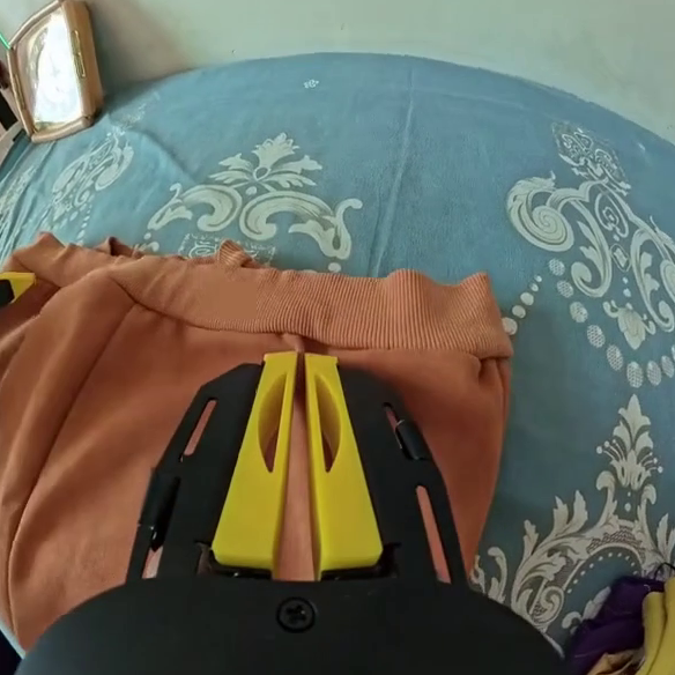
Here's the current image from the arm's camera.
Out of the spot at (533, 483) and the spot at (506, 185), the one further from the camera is the spot at (506, 185).
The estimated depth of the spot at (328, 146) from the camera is 0.380 metres.
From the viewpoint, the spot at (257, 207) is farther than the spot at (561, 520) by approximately 0.161 metres.
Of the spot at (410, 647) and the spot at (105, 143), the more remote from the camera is the spot at (105, 143).
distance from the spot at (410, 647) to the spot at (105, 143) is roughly 0.846 metres
